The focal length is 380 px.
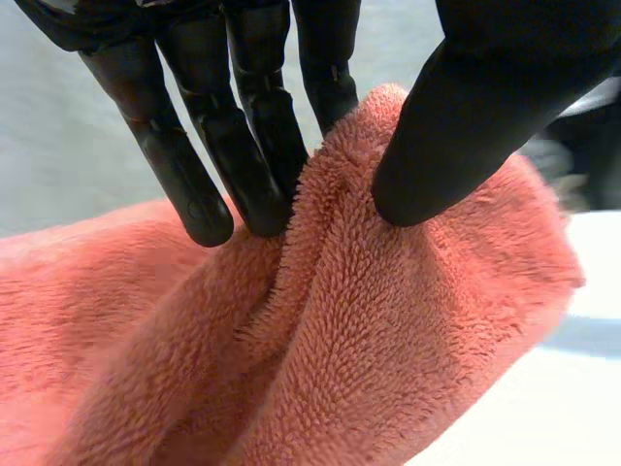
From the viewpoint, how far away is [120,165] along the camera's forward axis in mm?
597

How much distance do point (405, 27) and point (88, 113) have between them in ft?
2.629

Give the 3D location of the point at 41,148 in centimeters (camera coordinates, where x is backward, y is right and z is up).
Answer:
(-53.5, -38.3, 12.5)

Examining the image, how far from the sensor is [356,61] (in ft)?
2.939

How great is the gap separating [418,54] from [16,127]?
3.018 ft

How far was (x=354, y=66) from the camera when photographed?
2.928ft

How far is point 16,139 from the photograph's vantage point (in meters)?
0.518

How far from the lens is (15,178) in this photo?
519 mm

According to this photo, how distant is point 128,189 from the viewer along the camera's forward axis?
60.5 cm

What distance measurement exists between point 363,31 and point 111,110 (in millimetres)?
610

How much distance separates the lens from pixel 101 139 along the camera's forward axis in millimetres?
580

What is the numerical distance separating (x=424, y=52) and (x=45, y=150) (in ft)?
3.040

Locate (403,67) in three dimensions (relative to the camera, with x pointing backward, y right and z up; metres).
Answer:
(-0.985, 0.238, 0.439)

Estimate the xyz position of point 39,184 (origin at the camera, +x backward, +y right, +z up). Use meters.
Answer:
(-0.534, -0.385, 0.073)

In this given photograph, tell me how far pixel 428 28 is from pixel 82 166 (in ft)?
3.103

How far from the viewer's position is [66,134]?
1.813 ft

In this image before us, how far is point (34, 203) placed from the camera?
53.2cm
